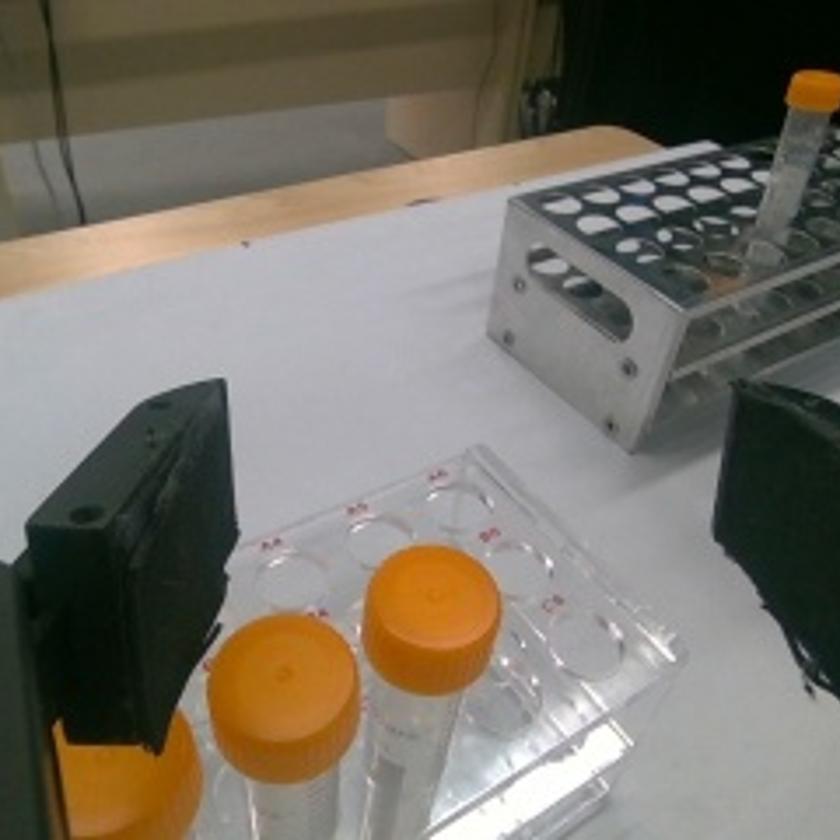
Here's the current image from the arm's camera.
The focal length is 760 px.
1. need width of the orange cap at pixel 432,603
Use inches.
Edge to edge, the orange cap at pixel 432,603 spans 0.8 inches.
2. Is the orange cap at pixel 432,603 nearer the camera than the centrifuge tube at pixel 817,89, or is it the reverse?
In this photo, of the orange cap at pixel 432,603 and the centrifuge tube at pixel 817,89, the one closer to the camera is the orange cap.
